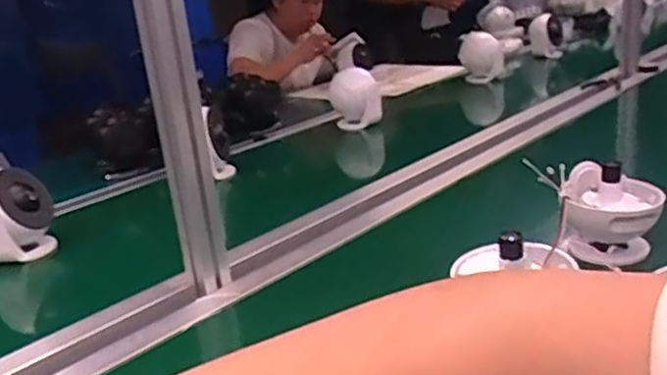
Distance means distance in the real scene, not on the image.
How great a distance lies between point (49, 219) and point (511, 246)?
2.434 feet

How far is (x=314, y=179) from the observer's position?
1839mm

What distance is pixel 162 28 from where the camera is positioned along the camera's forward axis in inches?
28.43

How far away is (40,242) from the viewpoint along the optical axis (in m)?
1.036

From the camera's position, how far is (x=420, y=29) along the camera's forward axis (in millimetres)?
2628

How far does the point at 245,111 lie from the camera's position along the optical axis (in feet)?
5.527

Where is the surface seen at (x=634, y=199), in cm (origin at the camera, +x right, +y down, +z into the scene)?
(36.8, 1.5, 80.4)

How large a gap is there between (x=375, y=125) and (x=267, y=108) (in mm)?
269

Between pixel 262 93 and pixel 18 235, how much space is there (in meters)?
0.727

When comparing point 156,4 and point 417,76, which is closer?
point 156,4

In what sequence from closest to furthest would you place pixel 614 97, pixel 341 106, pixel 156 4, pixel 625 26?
pixel 156 4, pixel 341 106, pixel 614 97, pixel 625 26

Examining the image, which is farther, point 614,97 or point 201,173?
point 614,97

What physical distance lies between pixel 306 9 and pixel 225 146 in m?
1.000

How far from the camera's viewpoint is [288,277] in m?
0.862

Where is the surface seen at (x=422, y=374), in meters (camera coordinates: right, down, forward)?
(0.026, 0.056, 0.195)

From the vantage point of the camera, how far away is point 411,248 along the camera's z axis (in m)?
0.885

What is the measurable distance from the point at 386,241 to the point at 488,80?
1.156 meters

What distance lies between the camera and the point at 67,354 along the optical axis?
2.290ft

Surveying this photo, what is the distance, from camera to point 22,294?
3.267 ft

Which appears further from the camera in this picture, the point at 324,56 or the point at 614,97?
the point at 324,56

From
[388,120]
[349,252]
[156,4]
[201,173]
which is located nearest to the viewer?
[156,4]

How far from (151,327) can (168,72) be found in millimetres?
288

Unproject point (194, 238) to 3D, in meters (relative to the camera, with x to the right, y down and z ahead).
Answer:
(-0.169, 0.062, 0.801)
